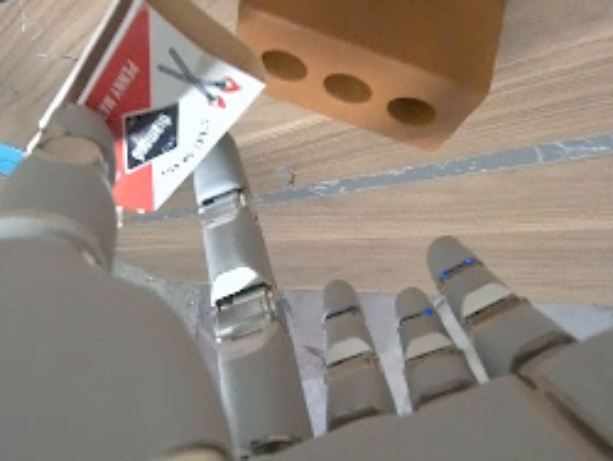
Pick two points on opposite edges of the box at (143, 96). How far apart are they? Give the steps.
Actual size ≈ 3.6 cm
Endpoints: (85, 50), (212, 151)
Apparent size = √((212 − 85)² + (151 − 50)²) = 162 px
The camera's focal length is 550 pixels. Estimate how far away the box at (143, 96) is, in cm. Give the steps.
Depth = focal length × actual size ÷ apparent size = 550 × 3.6 ÷ 162 = 12.2 cm
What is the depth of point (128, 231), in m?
0.770
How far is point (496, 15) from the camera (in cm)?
21.1
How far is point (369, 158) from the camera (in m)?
0.363
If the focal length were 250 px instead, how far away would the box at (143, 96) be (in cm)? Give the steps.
Depth = focal length × actual size ÷ apparent size = 250 × 3.6 ÷ 162 = 5.6 cm
